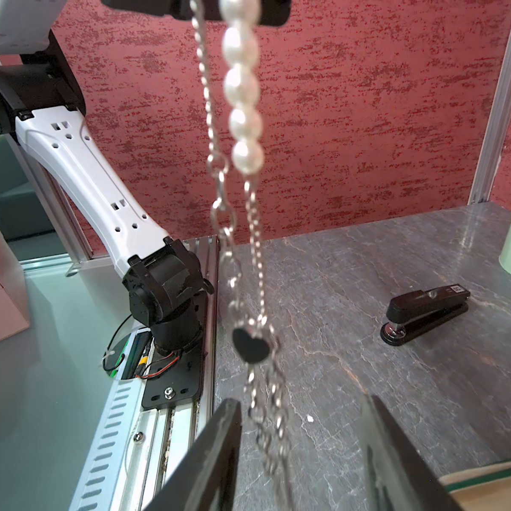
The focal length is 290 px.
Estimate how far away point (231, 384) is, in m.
0.376
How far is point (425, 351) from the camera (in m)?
0.395
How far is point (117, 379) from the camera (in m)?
0.389
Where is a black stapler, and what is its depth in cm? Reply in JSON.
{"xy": [419, 311], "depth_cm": 39.3}
